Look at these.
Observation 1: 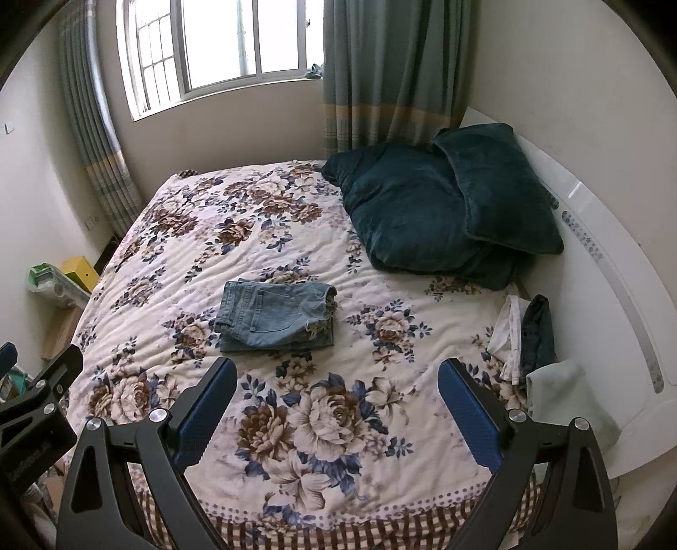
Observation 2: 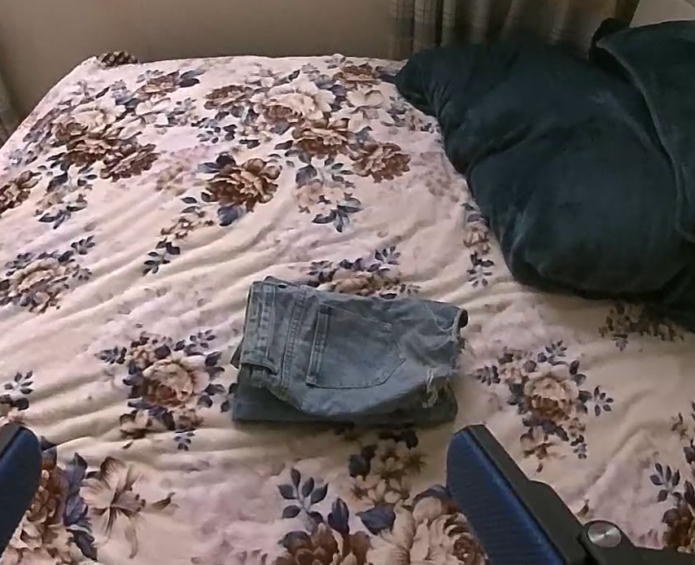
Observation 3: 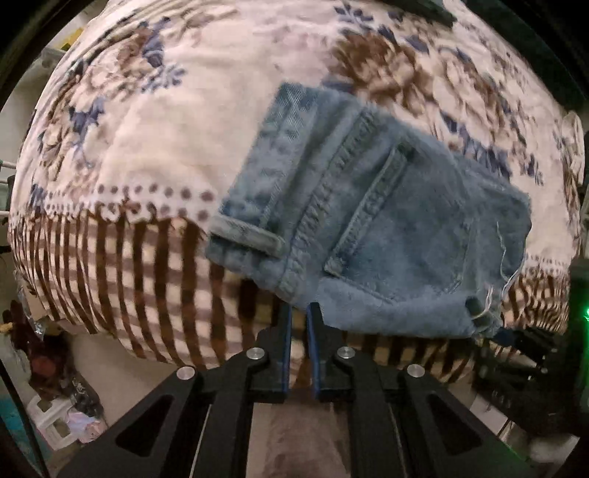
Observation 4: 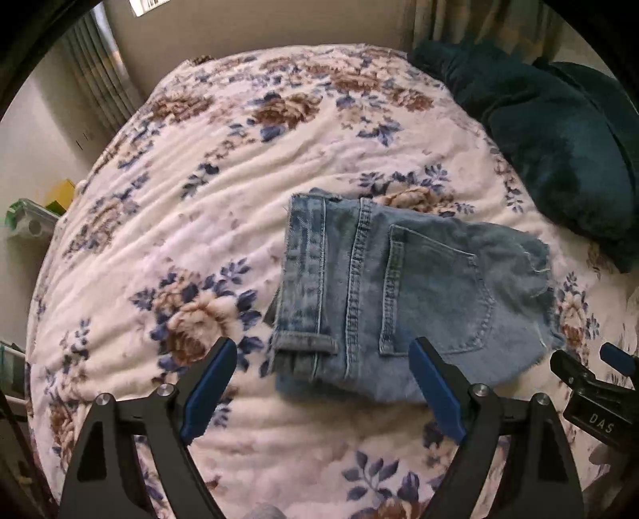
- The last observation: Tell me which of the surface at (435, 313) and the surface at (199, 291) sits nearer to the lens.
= surface at (435, 313)
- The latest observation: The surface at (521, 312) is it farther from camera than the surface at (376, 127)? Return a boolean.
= false
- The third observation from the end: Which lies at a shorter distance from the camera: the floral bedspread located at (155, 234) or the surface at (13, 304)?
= surface at (13, 304)
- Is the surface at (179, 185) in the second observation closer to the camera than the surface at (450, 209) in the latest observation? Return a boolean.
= false
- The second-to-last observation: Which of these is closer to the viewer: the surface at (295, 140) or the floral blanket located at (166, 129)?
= surface at (295, 140)
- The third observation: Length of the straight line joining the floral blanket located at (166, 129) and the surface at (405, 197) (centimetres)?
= 23.4
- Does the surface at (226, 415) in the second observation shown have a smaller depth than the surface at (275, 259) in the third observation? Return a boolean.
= false
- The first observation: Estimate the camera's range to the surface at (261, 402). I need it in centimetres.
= 59.9
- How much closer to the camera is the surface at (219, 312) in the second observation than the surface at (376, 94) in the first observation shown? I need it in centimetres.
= 42.1
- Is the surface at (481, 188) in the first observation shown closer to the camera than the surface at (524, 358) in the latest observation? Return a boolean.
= false
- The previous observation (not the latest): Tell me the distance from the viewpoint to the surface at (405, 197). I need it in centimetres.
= 15.7
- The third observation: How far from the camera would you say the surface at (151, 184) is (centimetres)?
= 18.3
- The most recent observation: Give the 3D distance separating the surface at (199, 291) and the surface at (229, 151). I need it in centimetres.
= 27.8
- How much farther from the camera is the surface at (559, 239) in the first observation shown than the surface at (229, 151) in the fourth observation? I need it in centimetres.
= 26.7
